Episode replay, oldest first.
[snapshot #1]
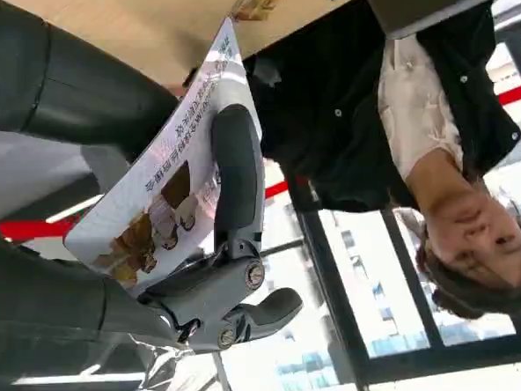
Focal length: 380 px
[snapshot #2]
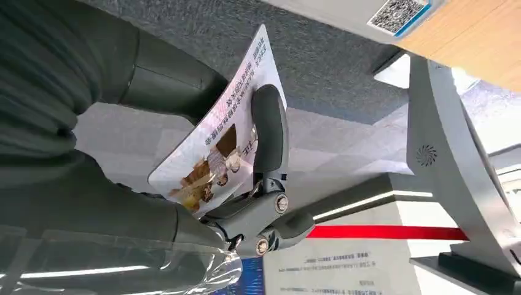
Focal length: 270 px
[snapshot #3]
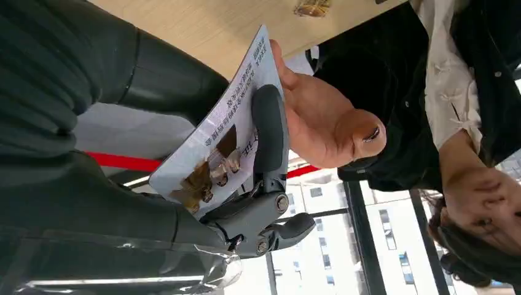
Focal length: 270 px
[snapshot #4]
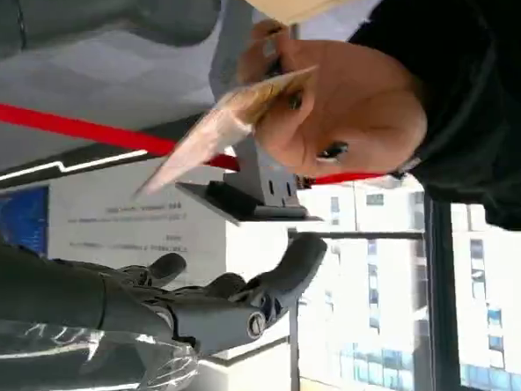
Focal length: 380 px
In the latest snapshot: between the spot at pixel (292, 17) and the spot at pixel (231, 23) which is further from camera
the spot at pixel (231, 23)
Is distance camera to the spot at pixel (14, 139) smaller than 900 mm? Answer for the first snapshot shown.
no
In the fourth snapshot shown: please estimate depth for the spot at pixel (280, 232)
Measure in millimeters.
about 3883 mm
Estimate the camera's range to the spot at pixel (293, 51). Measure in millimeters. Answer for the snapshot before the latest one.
about 580 mm
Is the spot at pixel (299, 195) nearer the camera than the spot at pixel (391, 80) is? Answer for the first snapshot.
no
